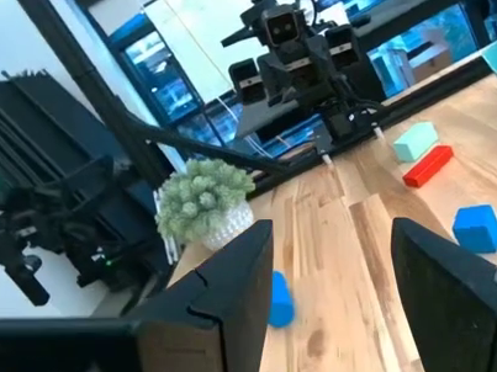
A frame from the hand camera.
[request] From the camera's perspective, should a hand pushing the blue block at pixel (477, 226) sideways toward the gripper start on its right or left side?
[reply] Right.
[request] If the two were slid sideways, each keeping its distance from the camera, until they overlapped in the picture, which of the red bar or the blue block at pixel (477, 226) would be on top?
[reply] The blue block.
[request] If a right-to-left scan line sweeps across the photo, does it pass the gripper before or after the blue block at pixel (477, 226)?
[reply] After.
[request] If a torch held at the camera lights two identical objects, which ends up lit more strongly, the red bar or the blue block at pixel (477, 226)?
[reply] The blue block.
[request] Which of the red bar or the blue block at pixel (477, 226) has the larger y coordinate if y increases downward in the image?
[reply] The blue block.
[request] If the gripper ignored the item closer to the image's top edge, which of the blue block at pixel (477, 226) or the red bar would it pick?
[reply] The blue block.
